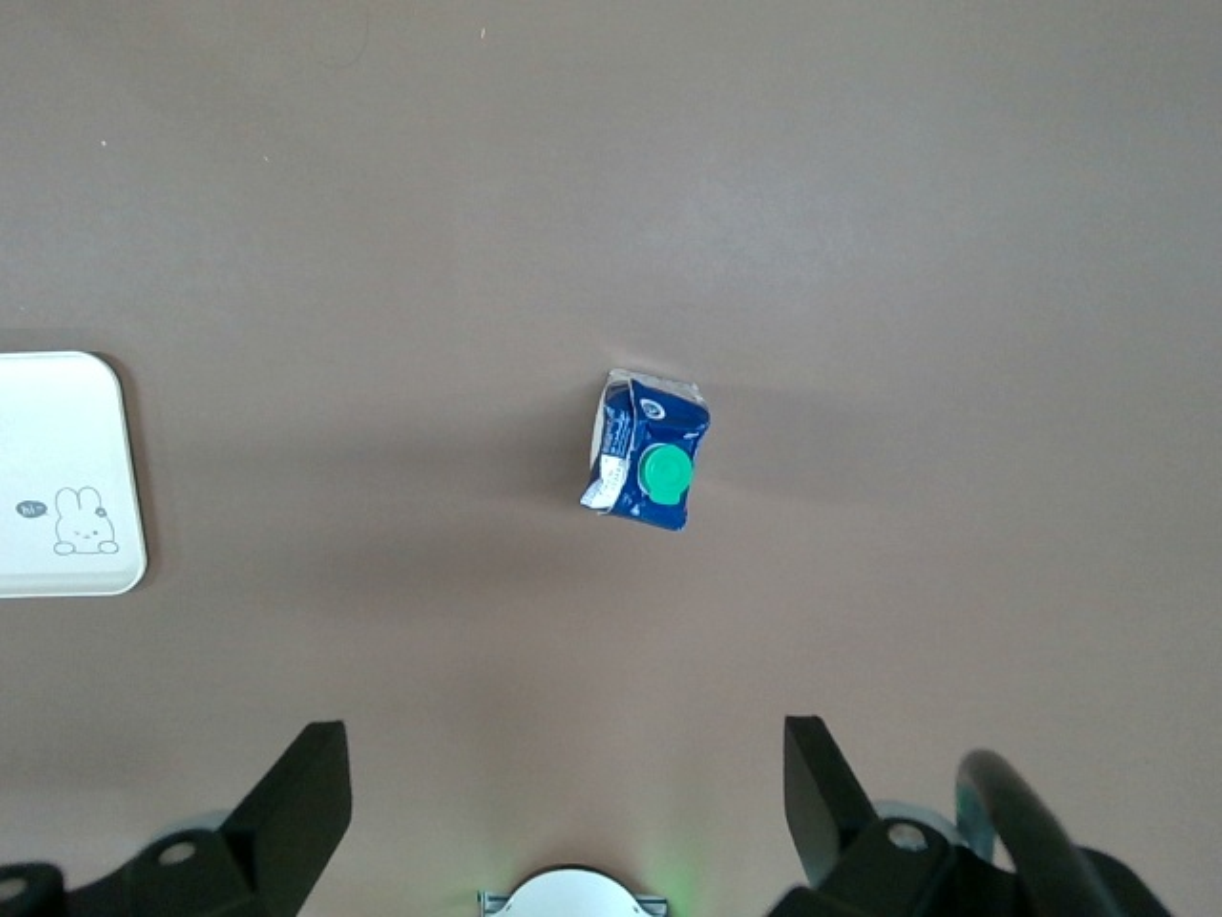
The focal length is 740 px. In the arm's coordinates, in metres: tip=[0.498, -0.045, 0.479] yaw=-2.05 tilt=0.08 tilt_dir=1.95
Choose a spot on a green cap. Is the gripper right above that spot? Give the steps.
Green cap: pixel (663, 476)
Going straight down, the gripper lands at: (617, 477)
Gap right in the picture ≈ 0.028 m
Gap up in the picture ≈ 0.001 m
Picture right, in the arm's axes = (cos(yaw), sin(yaw)) = (cos(-2.05), sin(-2.05)) = (-0.461, -0.887)
Picture up, in the arm's axes = (-sin(yaw), cos(yaw)) = (0.887, -0.461)
Move = gap right × picture right + gap up × picture up = 0.028 × (-0.461, -0.887) + 0.001 × (0.887, -0.461) = (-0.012, -0.025) m
Target = tip + move = (0.498, -0.045) + (-0.012, -0.025) = (0.486, -0.070) m
Distance to move = √((-0.012)² + (-0.025)²) = 0.028 m
Lined up (within 0.02 m)? 0.028 ≥ 0.02, so no
